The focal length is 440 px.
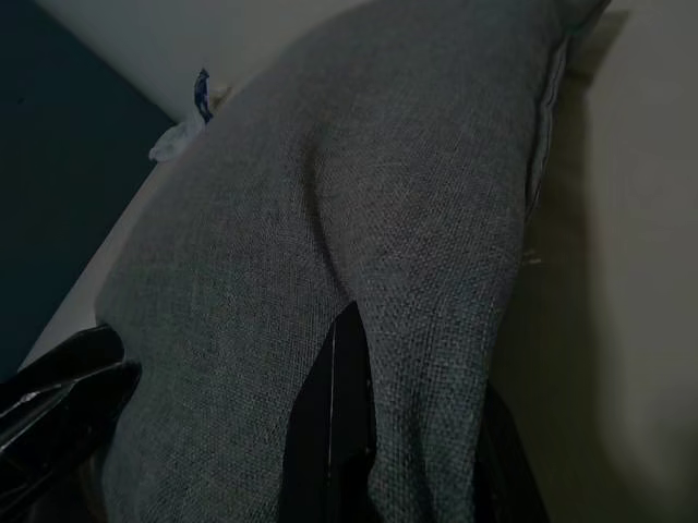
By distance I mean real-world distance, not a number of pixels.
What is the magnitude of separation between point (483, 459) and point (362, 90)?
13.6cm

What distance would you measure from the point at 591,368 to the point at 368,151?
10.3cm

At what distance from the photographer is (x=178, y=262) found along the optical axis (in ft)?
0.484

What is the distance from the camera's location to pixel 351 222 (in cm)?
11.6

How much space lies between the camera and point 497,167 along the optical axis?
120mm

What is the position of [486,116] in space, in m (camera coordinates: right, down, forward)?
(0.043, -0.044, 0.138)

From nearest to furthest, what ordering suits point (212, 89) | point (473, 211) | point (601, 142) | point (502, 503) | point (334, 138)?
point (502, 503) < point (473, 211) < point (334, 138) < point (601, 142) < point (212, 89)

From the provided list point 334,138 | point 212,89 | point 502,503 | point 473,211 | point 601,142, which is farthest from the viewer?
point 212,89

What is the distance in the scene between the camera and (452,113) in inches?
5.44

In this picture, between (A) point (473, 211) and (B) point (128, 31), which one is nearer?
(A) point (473, 211)

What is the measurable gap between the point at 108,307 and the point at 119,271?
0.014 m

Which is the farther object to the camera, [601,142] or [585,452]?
[601,142]

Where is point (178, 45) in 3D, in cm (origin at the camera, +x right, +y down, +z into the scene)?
(-35.3, -43.7, 90.8)

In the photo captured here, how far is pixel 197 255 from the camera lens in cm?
14.3

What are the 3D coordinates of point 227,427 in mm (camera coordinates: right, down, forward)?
(-29, 41, 105)

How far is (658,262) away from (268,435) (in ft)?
0.481

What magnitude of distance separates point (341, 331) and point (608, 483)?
0.101 m

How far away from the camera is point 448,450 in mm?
66

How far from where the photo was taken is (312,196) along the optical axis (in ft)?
0.445

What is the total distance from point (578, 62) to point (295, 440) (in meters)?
0.262

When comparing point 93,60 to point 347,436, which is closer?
point 347,436

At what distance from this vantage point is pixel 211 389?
11.6 centimetres

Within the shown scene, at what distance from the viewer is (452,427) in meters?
0.068
